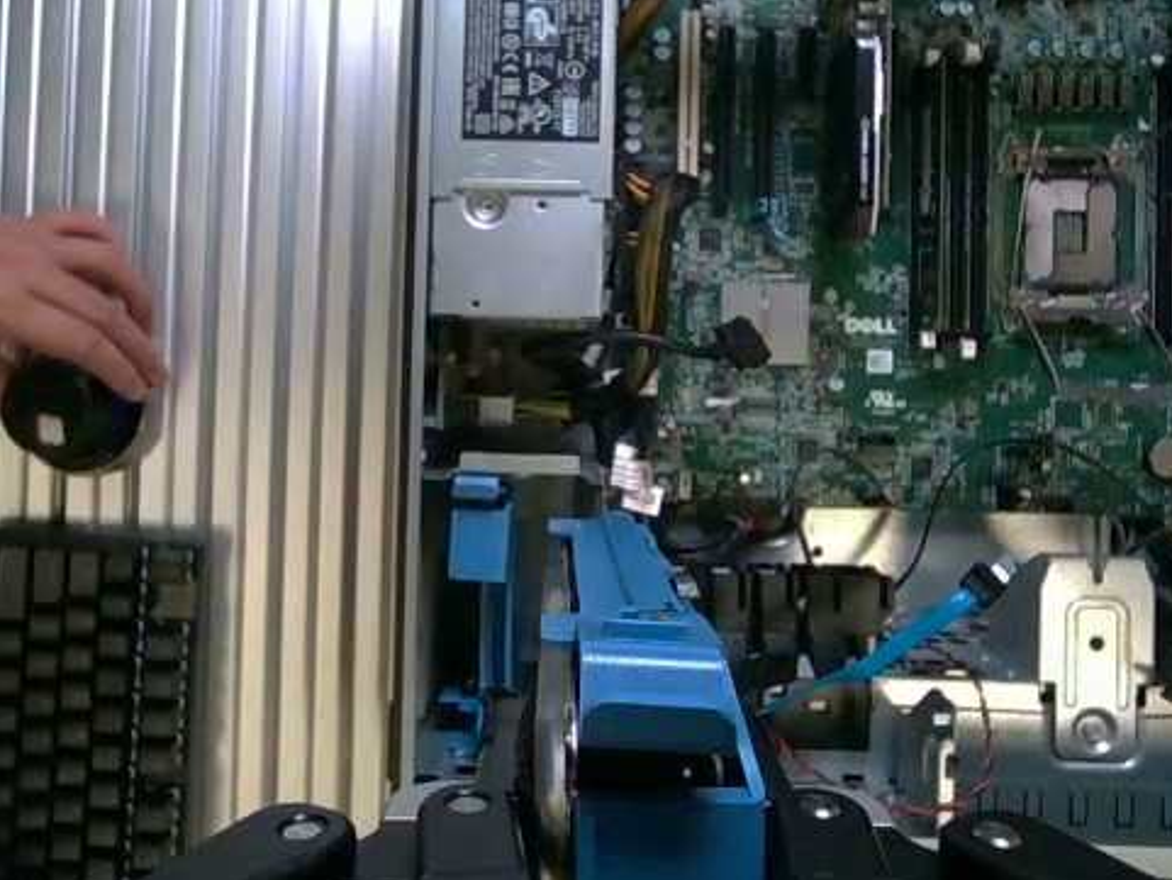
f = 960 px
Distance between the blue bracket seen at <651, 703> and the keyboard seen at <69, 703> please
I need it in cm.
In the real scene, the blue bracket seen at <651, 703> and the keyboard seen at <69, 703> are separated by 48.0 cm, point to point.
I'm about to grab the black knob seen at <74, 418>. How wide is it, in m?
The real width of the black knob seen at <74, 418> is roughly 0.066 m.
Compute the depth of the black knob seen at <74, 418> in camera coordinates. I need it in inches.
The black knob seen at <74, 418> has a depth from the camera of 18.7 in.
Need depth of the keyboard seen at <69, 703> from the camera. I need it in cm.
Relative to the camera, the keyboard seen at <69, 703> sits at a depth of 48.6 cm.
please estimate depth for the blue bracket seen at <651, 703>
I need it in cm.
The blue bracket seen at <651, 703> appears at a camera distance of 10.3 cm.
